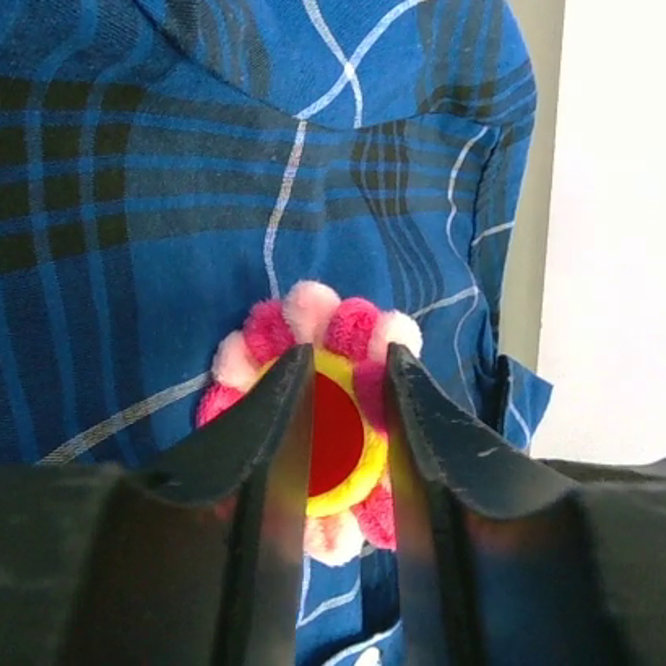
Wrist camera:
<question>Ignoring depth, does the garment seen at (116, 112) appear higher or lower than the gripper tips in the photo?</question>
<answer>Higher.</answer>
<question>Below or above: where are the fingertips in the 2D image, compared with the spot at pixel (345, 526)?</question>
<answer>Above.</answer>
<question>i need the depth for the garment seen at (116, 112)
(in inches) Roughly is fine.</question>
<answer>5 in.</answer>
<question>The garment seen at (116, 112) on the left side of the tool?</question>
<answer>Yes.</answer>
